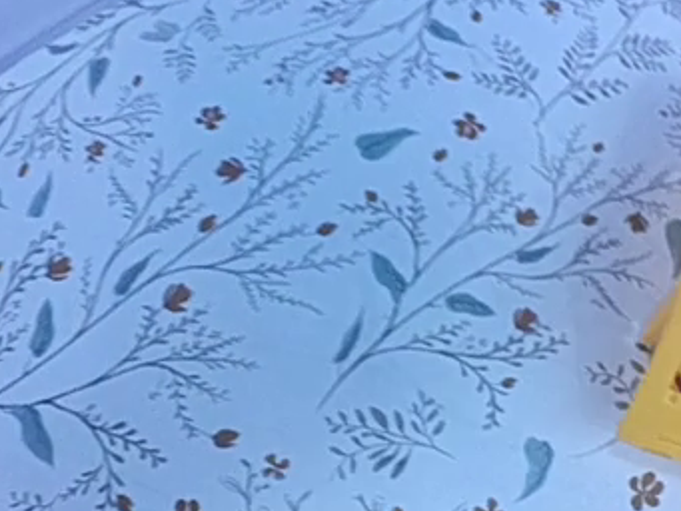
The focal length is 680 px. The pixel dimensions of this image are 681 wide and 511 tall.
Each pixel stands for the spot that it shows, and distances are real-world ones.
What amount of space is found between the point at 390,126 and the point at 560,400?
0.165 metres

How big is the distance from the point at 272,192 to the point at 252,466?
137 millimetres

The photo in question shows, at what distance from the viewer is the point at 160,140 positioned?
371mm

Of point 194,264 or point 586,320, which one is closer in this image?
point 586,320

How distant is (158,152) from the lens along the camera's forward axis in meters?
0.367

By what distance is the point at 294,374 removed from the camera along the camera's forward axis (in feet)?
0.989

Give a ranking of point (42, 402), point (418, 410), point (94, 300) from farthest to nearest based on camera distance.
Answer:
point (94, 300)
point (42, 402)
point (418, 410)

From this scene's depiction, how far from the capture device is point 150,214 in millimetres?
349

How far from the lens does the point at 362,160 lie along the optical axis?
1.137 ft

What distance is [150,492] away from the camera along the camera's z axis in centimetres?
28.5

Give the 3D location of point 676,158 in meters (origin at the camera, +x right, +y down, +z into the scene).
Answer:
(0.174, -0.052, 0.324)

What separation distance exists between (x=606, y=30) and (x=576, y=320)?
18.6 cm

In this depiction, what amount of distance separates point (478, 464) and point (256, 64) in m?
0.253

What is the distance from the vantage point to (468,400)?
0.936 ft

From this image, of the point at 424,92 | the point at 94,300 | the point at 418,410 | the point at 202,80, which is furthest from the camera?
the point at 202,80

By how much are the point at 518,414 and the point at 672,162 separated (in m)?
0.158

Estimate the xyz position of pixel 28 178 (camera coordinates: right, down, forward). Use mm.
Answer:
(-184, -46, 374)

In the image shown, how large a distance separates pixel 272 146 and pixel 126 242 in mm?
92

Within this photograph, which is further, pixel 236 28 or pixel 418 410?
pixel 236 28

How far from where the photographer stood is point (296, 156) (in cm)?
35.3

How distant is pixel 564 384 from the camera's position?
282 mm

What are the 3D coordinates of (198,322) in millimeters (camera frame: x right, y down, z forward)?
(-68, 32, 319)

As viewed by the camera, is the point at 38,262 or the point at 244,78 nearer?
the point at 38,262
